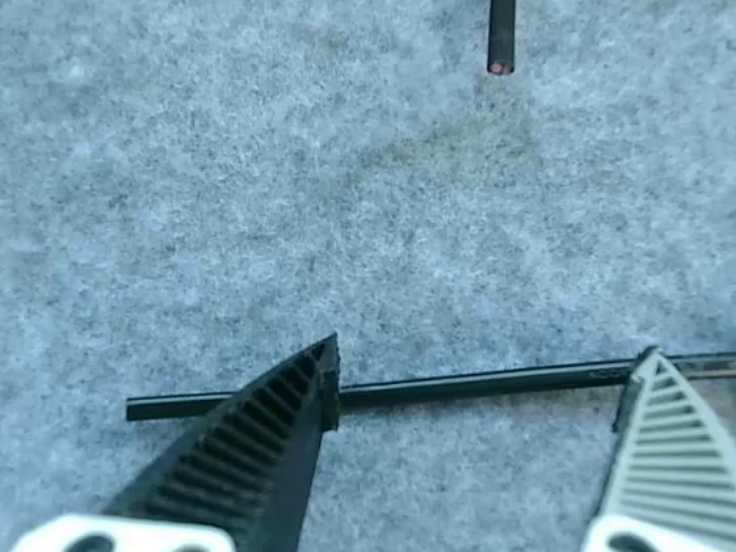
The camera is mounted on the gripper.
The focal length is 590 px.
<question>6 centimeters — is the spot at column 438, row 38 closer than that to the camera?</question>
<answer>no</answer>
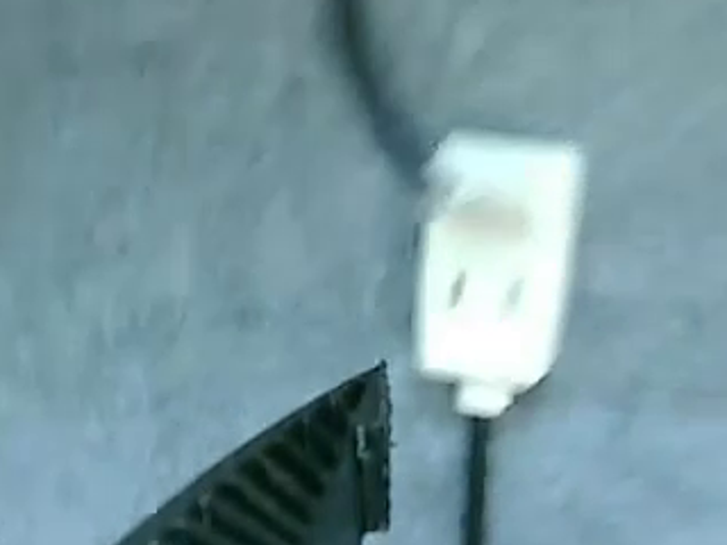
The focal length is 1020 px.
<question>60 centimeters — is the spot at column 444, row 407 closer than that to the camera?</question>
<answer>yes</answer>
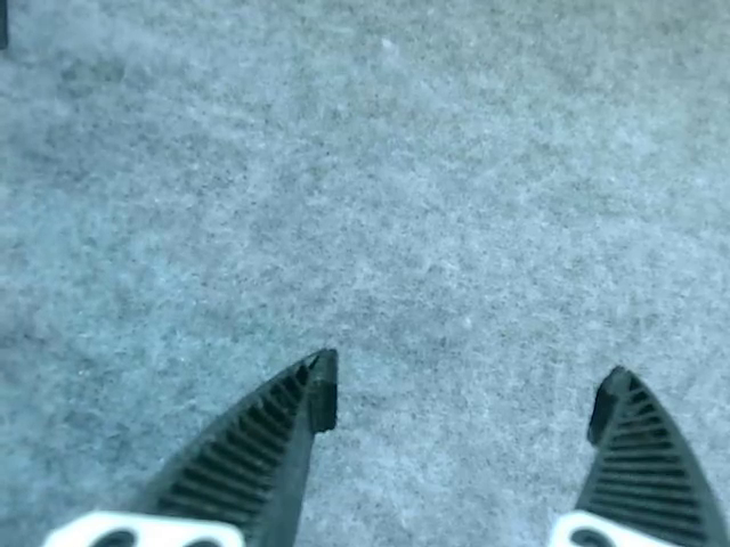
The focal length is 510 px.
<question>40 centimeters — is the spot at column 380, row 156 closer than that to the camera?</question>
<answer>yes</answer>
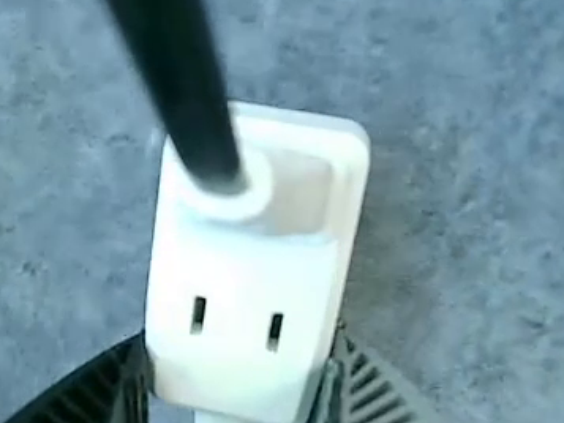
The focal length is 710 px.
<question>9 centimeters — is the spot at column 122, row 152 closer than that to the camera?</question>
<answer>no</answer>
